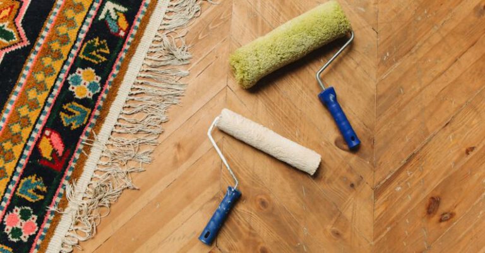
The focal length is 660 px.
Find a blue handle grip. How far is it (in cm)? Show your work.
Location: (339, 117)
Endpoints: (324, 89), (355, 146)
Apparent span = √((355 − 324)² + (146 − 89)²) = 65 px
True span ≈ 11.7 cm
Distance from the camera = focal length × true span / apparent span = 660 × 11.7 / 65 = 118.8 cm
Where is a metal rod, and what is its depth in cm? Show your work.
Location: (221, 152)
Endpoints: (210, 125), (236, 188)
Apparent span = √((236 − 210)² + (188 − 125)²) = 68 px
True span ≈ 12.4 cm
Distance from the camera = focal length × true span / apparent span = 660 × 12.4 / 68 = 120.4 cm
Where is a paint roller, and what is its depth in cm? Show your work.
Location: (261, 144)
Endpoints: (199, 238), (275, 132)
Apparent span = √((275 − 199)² + (238 − 132)²) = 130 px
True span ≈ 23.3 cm
Distance from the camera = focal length × true span / apparent span = 660 × 23.3 / 130 = 118.3 cm
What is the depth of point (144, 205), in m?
1.20
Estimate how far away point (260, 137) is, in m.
1.18
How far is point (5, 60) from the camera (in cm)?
120.8
